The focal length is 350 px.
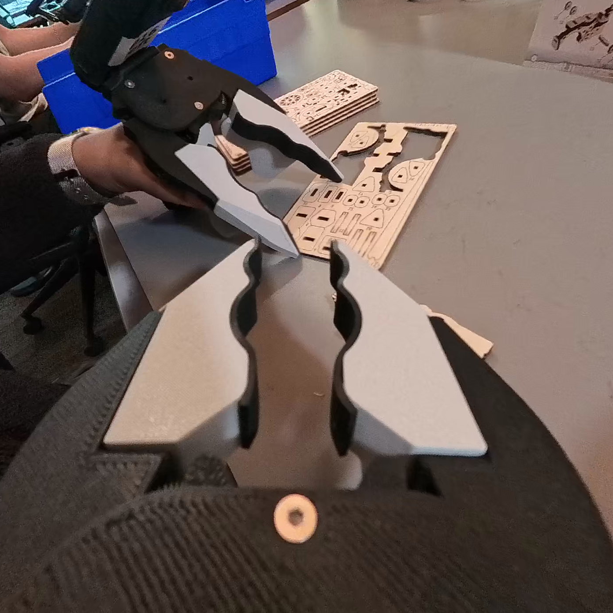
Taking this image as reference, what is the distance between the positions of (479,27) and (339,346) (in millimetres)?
442

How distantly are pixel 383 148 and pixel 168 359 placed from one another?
0.277 metres

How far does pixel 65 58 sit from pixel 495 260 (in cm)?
61.7

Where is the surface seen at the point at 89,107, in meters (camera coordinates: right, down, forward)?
(-0.245, -0.227, 0.376)

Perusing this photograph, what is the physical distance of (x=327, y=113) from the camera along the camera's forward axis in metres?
0.338

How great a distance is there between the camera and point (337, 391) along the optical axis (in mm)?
79

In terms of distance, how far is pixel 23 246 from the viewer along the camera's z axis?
0.297 metres

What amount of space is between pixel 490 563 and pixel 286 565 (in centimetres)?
2.6

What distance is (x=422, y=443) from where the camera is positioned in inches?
2.63

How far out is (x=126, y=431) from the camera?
67 mm

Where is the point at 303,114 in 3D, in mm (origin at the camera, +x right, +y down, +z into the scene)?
(-3, -203, 354)

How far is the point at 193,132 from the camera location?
222 millimetres

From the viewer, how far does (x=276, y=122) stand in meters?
0.252

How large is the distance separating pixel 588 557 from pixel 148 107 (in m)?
0.261

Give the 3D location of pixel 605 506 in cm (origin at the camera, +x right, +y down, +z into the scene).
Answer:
(10.4, 6.9, 13.4)

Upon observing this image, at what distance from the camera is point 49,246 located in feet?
1.015

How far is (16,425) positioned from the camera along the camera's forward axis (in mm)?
218
